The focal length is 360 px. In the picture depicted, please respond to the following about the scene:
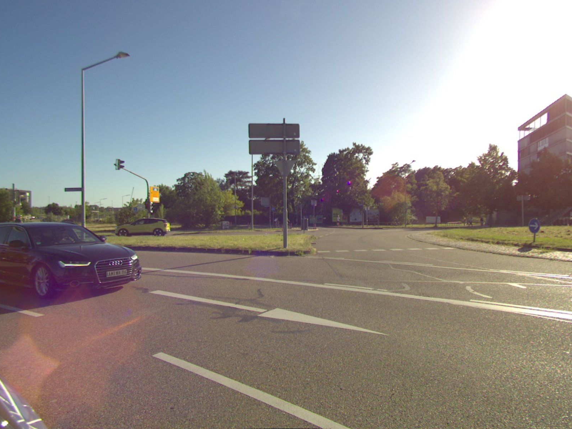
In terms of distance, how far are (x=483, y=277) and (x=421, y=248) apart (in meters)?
7.05

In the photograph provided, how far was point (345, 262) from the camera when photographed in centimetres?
1077

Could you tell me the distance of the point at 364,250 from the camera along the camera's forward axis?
46.9 ft

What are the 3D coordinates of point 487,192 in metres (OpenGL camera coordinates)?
(31.42, 3.27, -55.42)

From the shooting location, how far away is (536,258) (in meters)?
10.8

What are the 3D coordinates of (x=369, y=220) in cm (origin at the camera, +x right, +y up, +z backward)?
(1725, -108, -7316)

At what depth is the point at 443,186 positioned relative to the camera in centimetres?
5736

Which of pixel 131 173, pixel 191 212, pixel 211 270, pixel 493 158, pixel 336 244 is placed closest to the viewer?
pixel 211 270

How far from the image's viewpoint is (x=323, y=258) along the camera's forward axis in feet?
39.0

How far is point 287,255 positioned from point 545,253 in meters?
8.22

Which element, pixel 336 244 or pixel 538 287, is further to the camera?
pixel 336 244

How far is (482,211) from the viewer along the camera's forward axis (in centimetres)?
5690

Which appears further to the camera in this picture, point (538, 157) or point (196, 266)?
point (538, 157)

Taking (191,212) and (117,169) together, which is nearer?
(117,169)

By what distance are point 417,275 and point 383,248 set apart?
7133mm

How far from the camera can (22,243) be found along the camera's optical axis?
26.0 ft

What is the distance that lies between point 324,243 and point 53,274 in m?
13.5

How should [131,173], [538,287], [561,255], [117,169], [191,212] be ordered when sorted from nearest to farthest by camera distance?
[538,287], [561,255], [117,169], [131,173], [191,212]

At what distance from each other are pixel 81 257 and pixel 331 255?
317 inches

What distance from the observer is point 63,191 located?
20069 millimetres

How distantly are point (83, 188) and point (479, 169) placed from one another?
5896 cm

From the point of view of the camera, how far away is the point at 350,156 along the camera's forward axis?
68.3m

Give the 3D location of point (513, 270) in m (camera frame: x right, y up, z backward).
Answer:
(5.51, -1.31, -8.60)
